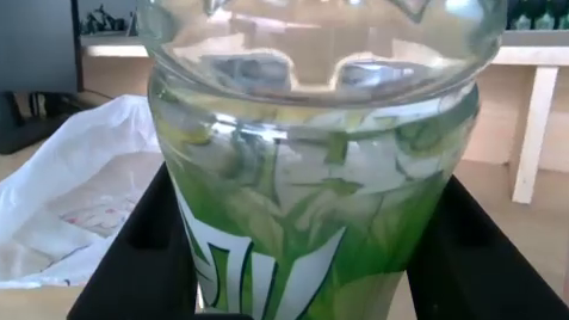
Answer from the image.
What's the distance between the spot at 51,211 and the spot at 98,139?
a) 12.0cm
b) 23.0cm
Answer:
a
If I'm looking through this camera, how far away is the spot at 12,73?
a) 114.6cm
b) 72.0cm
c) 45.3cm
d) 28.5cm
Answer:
b
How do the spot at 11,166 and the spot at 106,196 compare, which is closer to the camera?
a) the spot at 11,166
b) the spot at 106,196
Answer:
b
